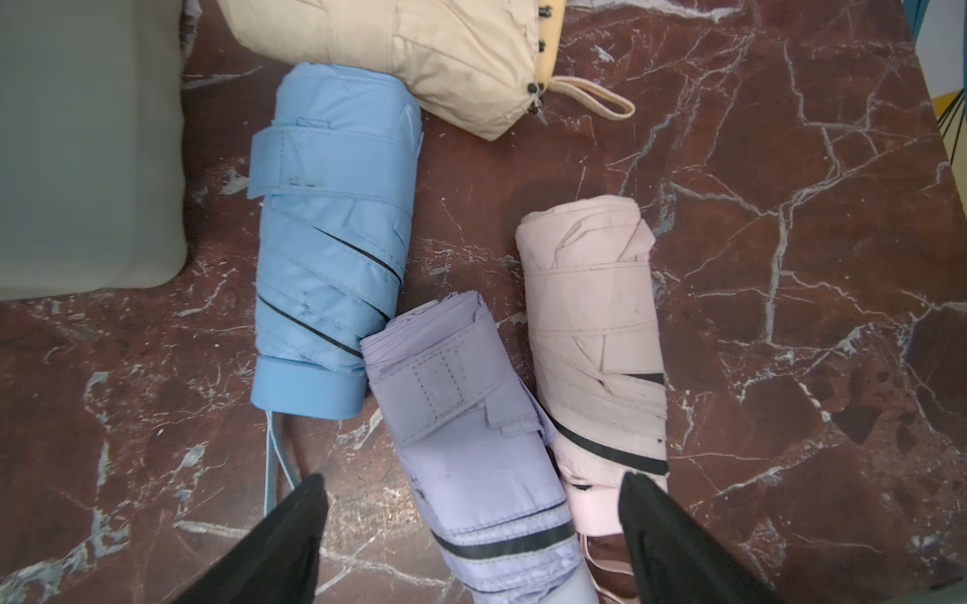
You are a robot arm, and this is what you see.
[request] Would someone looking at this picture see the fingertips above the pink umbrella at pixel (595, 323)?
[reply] No
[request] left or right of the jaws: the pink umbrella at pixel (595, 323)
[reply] Right
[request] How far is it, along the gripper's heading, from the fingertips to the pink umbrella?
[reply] Around 7.5 cm
